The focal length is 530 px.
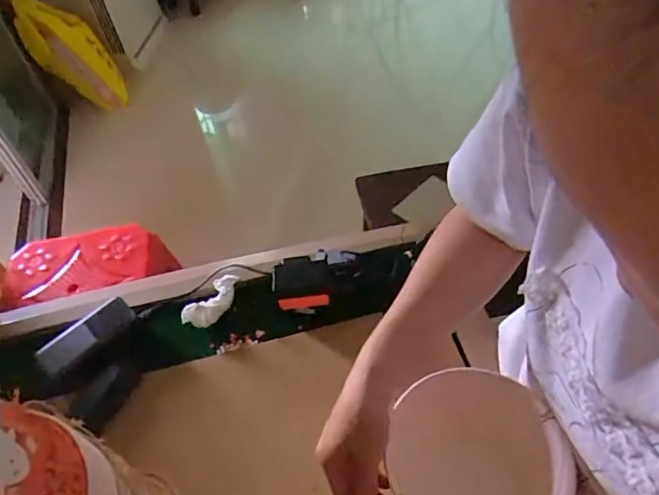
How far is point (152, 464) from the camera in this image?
571 mm

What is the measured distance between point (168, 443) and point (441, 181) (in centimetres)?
95.1

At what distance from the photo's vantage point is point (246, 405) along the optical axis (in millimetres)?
619

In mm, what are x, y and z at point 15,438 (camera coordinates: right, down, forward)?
(-209, 127, 351)

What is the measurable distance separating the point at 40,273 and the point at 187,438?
2.071 ft

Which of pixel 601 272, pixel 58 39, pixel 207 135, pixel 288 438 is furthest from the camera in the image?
pixel 207 135

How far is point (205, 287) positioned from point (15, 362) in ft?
0.819

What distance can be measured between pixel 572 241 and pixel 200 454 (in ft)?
1.475

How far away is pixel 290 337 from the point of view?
0.707 meters

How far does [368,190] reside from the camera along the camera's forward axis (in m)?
1.326

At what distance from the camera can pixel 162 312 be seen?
28.77 inches

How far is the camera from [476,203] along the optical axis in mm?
458

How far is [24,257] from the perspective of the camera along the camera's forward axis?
1.058m

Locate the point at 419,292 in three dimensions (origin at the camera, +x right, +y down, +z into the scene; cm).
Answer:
(8.2, 4.1, 47.9)

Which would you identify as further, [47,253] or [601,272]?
[47,253]

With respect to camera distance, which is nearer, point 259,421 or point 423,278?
point 423,278

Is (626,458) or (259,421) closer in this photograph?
(626,458)

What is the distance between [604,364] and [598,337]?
0.017 m

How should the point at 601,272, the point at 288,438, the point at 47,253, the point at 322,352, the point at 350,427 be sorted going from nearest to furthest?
the point at 601,272 → the point at 350,427 → the point at 288,438 → the point at 322,352 → the point at 47,253

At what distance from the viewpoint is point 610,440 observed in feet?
1.157

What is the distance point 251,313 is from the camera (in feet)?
2.431

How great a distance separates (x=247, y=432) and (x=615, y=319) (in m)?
0.423

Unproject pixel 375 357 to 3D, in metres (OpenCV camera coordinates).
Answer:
(0.041, 0.098, 0.470)
